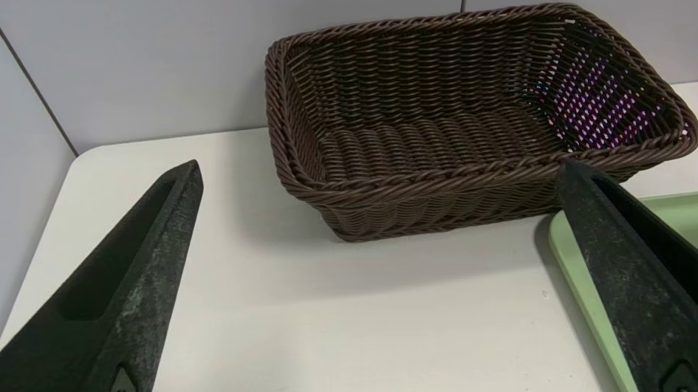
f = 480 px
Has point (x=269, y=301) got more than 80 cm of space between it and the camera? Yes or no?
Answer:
No.
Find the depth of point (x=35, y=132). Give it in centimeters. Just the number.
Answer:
42.9
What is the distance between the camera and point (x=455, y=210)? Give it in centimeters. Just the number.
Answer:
36.9
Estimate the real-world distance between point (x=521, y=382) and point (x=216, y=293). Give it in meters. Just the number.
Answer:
0.228
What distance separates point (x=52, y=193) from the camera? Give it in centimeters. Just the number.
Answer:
44.6
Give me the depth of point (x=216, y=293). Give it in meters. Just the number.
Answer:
0.371
